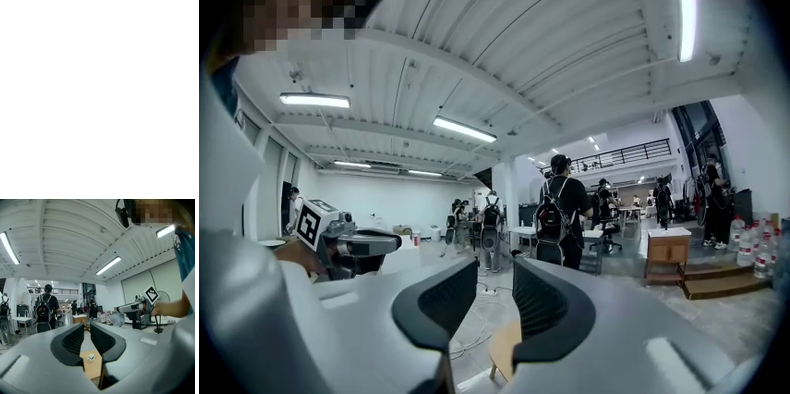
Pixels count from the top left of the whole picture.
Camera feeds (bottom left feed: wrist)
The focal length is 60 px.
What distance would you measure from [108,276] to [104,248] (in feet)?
6.936

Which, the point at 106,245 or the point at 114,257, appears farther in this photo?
the point at 114,257

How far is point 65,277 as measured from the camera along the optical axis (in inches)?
100.07

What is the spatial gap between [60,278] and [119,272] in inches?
129.58

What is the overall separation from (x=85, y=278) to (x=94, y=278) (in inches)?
23.90

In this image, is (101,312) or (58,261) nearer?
(58,261)

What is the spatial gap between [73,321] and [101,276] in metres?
2.959

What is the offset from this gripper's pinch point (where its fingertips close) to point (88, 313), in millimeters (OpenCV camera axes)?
(-565, 1127, 3728)

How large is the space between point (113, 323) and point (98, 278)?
117.15 inches

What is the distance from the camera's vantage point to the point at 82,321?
2464 millimetres

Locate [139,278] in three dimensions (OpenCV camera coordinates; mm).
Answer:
(2361, -951, 2808)

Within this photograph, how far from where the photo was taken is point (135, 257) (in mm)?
1989

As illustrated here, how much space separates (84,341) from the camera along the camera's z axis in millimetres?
1662

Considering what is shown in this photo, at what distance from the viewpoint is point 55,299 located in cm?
110.2

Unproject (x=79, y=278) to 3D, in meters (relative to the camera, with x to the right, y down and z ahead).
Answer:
(-1.010, -1.062, 3.052)

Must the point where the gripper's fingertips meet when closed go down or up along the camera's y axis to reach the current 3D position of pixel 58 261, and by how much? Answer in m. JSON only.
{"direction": "up", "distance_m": 1.390}

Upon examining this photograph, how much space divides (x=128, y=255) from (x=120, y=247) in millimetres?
589

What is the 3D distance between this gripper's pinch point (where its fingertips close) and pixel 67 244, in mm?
1989

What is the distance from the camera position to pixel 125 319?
329.4cm

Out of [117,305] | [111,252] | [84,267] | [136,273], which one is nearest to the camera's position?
[111,252]

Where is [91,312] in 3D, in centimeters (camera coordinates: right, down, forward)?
(-38.8, 111.0, 381.5)

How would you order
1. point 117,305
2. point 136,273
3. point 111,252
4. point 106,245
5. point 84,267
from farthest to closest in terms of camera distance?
point 117,305 > point 136,273 > point 84,267 > point 111,252 > point 106,245

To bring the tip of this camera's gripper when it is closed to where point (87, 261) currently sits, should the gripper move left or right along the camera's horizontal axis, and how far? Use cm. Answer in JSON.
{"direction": "left", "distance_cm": 36.1}

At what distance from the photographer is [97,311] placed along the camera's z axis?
398.3 cm

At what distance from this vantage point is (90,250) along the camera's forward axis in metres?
1.524

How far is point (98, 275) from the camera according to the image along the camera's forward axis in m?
3.293
